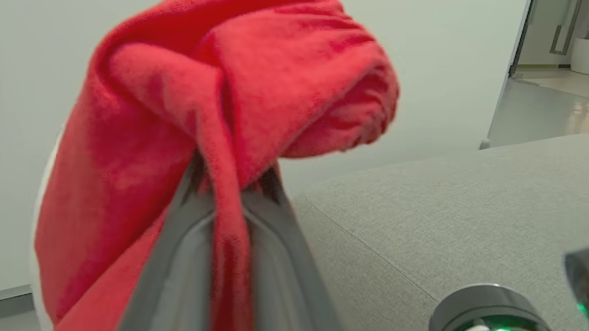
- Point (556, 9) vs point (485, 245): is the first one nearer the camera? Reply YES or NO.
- NO
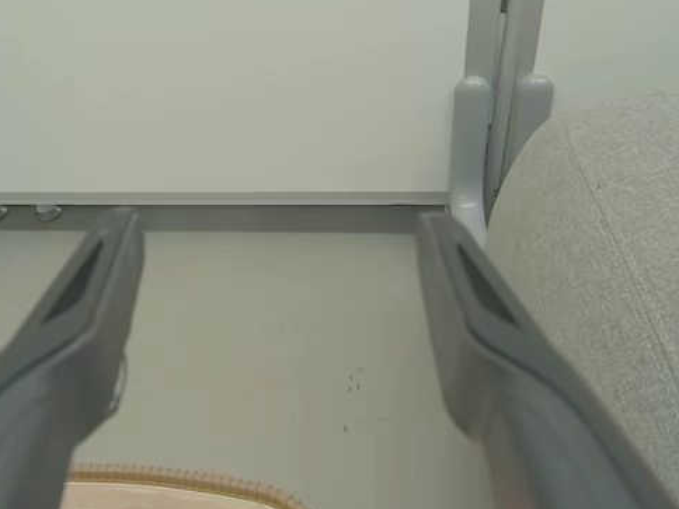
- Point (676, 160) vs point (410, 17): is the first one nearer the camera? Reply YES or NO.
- YES
